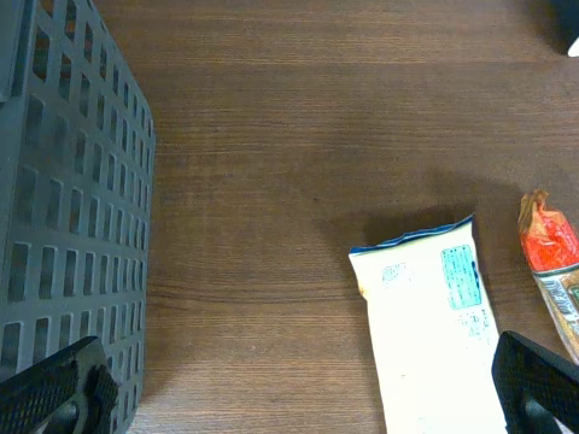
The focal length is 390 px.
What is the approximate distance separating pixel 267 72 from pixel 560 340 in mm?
431

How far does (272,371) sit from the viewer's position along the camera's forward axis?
1.311ft

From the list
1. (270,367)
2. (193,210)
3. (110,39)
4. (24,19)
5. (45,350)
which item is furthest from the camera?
(193,210)

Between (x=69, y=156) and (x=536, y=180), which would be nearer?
(x=69, y=156)

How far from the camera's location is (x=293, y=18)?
467 millimetres

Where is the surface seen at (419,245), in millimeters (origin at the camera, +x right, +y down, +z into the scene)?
(127, 28, 379)

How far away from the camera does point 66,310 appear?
0.236m

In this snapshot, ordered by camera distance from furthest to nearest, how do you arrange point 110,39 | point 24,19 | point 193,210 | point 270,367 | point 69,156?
point 193,210 → point 270,367 → point 110,39 → point 69,156 → point 24,19

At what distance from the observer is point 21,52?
186 millimetres

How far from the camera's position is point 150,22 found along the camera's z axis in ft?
1.557

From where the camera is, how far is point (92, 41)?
273 mm

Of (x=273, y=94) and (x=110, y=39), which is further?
(x=273, y=94)

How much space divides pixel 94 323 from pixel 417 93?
0.394 m

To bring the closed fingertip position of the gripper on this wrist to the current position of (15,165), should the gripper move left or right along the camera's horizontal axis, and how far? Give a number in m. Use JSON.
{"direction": "left", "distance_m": 0.123}

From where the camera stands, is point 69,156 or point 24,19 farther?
point 69,156

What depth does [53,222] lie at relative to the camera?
0.728ft

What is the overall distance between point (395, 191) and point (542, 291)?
0.173 meters

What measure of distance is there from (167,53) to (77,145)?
0.262 meters

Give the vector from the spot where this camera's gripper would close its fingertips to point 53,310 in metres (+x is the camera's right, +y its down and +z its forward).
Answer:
(-0.134, 0.018, 0.126)

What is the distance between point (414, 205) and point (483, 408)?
0.213m

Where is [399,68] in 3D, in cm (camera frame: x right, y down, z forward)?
(12.9, -17.3, 45.0)

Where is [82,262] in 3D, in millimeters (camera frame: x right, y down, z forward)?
(-134, 29, 259)

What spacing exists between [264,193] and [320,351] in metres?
0.177

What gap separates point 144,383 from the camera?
0.403 meters

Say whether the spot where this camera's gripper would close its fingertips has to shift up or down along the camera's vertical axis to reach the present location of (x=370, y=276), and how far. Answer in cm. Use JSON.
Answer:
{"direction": "down", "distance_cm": 2.5}

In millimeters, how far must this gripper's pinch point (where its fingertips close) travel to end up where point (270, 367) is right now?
329

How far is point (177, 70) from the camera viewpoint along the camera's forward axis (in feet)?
1.516
